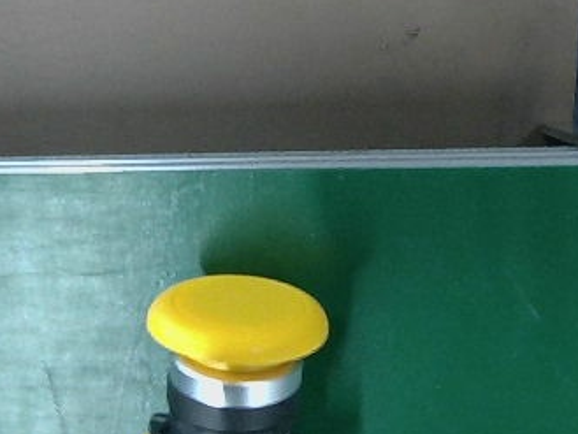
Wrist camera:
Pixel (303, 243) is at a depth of eight inches.
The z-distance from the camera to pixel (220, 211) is eight inches.
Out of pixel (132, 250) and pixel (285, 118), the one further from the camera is pixel (285, 118).
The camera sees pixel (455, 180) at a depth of seven inches.
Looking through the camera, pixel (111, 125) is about ten inches away.
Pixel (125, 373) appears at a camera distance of eight inches.
